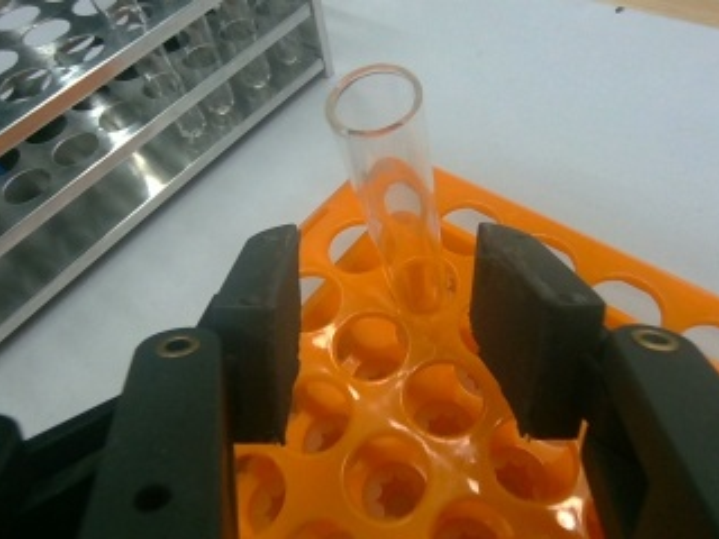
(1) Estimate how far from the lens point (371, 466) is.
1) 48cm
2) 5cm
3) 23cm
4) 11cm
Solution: 4
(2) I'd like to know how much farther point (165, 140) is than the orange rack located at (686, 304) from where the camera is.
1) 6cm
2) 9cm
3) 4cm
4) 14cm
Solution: 2
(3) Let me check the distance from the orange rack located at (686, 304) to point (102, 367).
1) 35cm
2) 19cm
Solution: 2
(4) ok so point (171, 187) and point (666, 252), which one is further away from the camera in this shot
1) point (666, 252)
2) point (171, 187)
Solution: 2
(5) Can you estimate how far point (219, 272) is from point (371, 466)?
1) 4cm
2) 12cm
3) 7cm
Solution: 2
